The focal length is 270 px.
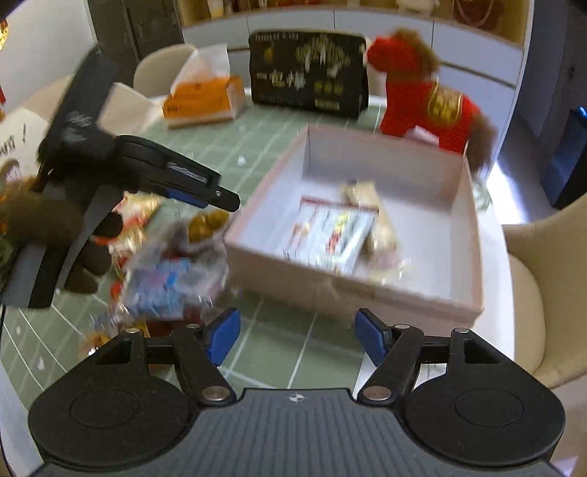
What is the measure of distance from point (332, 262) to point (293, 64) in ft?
1.31

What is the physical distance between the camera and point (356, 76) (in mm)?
385

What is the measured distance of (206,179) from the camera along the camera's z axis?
0.640 ft

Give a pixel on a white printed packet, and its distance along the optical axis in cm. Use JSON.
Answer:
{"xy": [330, 235], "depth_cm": 24.8}

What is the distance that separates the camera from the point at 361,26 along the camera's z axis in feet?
2.79

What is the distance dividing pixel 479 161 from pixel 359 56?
25.3cm

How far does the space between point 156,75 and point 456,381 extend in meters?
1.32

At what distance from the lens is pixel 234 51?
1.10 meters

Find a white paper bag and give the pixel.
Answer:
(22, 143)

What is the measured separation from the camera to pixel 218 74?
43.6cm

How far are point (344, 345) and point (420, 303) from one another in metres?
0.08

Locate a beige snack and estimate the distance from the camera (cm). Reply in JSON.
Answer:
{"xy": [382, 231], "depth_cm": 25.3}

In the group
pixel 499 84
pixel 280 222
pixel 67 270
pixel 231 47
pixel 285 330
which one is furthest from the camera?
pixel 231 47

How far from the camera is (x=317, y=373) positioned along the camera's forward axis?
20.0 centimetres

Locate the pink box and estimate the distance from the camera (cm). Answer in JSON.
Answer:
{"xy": [349, 294], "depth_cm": 19.1}

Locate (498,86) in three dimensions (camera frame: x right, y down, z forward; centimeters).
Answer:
(87.1, -69.5, 77.8)

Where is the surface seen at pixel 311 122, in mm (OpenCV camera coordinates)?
(26, -220, 446)

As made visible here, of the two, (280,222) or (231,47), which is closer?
(280,222)

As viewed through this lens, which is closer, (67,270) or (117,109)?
(67,270)

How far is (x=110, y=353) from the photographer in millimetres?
67

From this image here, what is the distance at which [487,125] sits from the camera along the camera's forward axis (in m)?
0.28
